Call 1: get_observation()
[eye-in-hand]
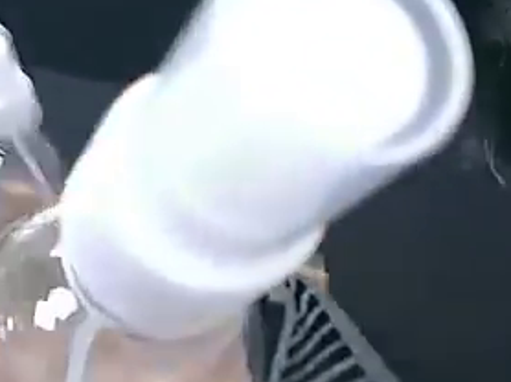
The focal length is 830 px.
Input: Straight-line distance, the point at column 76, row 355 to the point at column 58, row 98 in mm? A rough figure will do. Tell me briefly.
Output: 374 mm
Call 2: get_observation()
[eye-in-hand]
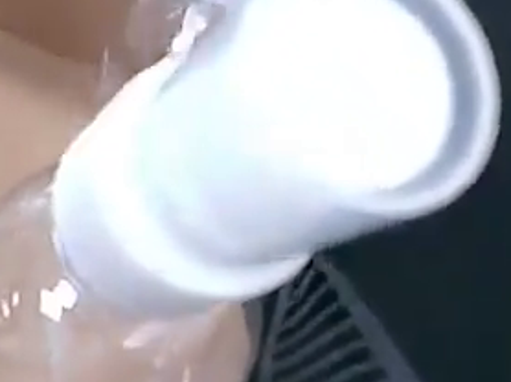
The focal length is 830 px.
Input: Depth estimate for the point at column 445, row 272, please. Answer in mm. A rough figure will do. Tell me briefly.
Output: 244 mm.
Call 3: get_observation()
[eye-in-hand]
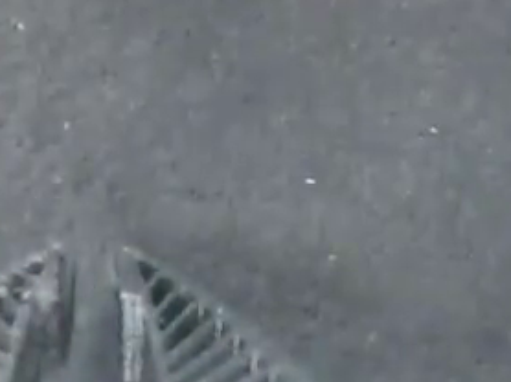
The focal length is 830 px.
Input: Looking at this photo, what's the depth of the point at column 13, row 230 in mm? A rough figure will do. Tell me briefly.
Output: Its depth is about 131 mm.
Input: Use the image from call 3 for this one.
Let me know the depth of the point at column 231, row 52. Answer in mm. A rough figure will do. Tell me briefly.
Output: That's 140 mm.
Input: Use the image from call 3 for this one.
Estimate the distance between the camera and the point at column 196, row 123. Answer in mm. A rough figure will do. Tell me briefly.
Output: 138 mm.
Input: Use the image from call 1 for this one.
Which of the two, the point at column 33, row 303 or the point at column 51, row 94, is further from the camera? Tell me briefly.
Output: The point at column 51, row 94, it's more distant.
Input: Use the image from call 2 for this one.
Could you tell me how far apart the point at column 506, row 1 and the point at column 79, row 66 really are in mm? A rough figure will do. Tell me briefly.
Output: They're about 158 mm apart.
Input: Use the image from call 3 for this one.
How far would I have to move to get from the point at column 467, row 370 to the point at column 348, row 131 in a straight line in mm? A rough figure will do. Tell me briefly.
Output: Approximately 43 mm.
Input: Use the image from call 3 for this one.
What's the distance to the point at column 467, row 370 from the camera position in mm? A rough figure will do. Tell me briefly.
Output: Its depth is about 144 mm.
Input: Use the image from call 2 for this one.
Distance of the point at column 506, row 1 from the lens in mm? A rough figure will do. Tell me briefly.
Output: 309 mm from the camera.
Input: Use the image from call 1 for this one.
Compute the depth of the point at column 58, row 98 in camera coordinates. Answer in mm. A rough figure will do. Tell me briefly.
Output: It's 461 mm away.
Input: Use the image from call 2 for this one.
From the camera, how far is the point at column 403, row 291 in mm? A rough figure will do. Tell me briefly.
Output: The point at column 403, row 291 sits about 238 mm away.
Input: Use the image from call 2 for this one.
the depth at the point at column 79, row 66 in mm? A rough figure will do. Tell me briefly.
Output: Depth: 246 mm.
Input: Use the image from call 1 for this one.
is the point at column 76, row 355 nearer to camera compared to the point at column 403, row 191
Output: Yep.
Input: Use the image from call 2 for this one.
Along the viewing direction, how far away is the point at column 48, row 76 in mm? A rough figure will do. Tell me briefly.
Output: Around 241 mm.
